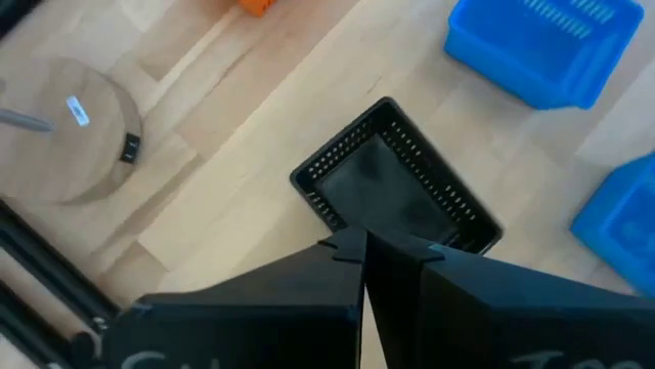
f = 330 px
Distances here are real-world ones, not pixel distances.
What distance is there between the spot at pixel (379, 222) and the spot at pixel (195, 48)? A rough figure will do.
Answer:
27 centimeters
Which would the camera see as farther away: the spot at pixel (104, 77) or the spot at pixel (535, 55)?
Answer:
The spot at pixel (535, 55)
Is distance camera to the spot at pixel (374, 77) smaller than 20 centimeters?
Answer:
No
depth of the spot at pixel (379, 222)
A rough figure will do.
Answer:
35 centimeters
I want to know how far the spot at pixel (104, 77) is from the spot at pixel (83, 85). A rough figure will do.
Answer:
2 centimeters
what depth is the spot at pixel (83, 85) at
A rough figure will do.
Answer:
30 centimeters
